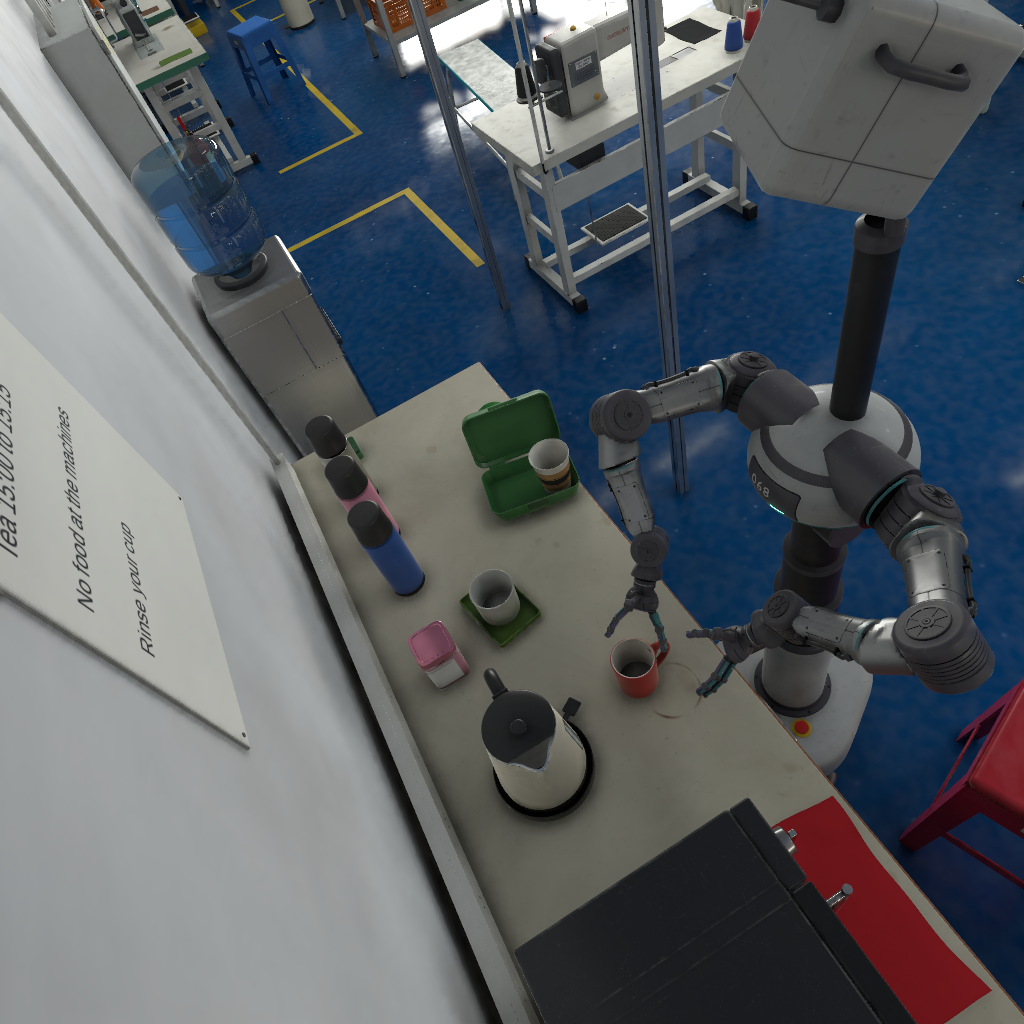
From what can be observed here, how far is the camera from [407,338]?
3.56 m

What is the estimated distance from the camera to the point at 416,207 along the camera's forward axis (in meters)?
4.30

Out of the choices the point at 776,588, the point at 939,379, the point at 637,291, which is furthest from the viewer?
the point at 637,291

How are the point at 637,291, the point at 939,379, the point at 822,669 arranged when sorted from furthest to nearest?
the point at 637,291 > the point at 939,379 > the point at 822,669

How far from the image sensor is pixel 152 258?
202.7 centimetres

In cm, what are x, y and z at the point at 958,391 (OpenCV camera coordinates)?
(161.2, -43.5, 260.4)

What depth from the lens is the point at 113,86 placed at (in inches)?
91.37

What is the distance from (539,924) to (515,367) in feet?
8.11

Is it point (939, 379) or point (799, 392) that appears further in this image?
point (939, 379)

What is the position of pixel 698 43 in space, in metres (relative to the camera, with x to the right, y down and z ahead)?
(0.783, -1.968, 3.030)

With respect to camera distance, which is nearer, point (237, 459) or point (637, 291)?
point (237, 459)

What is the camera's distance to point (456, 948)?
1104 mm

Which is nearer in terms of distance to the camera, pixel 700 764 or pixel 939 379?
pixel 700 764

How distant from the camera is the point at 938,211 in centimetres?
319.7

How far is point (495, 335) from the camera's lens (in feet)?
11.20

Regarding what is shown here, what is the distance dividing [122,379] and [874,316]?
41.78 inches

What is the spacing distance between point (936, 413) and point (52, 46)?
3.12 meters

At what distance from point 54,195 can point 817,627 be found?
4.872 ft

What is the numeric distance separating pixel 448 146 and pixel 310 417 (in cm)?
288.0

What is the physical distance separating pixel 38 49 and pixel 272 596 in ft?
6.75

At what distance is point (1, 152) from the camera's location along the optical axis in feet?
3.73

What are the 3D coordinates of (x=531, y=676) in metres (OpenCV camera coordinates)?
(0.038, 0.319, 1.400)

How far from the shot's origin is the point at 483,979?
3.786 feet
